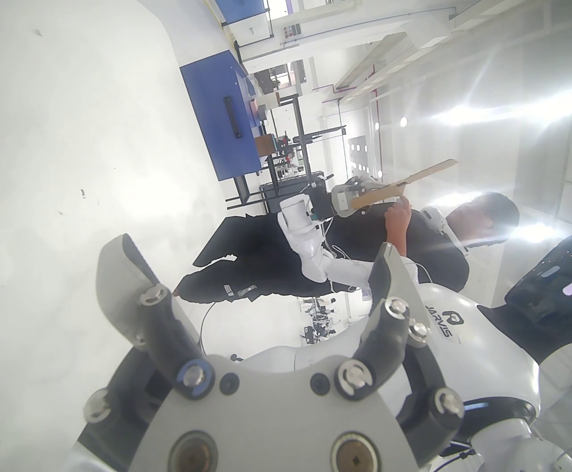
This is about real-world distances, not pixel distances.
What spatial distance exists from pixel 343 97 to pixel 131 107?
8.042m

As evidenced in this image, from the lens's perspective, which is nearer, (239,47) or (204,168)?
(204,168)

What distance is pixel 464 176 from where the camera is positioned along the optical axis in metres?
4.557

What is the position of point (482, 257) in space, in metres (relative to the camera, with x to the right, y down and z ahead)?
(4.424, 0.461, 4.409)

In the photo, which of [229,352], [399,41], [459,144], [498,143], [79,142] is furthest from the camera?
[399,41]

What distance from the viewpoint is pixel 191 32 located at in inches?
107.10

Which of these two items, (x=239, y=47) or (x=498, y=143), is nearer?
(x=498, y=143)

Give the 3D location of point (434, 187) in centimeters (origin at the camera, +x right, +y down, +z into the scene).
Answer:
(390.5, -119.9, 522.6)

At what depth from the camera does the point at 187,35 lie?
2.547 meters

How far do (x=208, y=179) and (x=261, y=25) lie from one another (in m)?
6.139

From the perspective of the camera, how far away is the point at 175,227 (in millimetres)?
450

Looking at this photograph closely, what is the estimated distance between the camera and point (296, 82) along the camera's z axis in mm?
6379

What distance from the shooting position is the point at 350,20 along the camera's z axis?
459.1 centimetres

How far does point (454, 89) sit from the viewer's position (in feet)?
14.655

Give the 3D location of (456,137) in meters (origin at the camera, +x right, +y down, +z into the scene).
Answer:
(4.017, -2.205, 4.590)

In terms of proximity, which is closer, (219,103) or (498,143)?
(219,103)

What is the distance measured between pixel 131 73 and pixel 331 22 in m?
6.539

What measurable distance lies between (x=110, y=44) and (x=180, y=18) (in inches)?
127.29

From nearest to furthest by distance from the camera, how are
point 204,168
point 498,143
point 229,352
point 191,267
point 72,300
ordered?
point 72,300 → point 191,267 → point 204,168 → point 229,352 → point 498,143

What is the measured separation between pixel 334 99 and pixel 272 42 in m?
2.540

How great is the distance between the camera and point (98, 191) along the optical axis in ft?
0.941

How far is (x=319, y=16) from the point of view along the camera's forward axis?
15.426 ft

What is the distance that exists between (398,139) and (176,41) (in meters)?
5.982
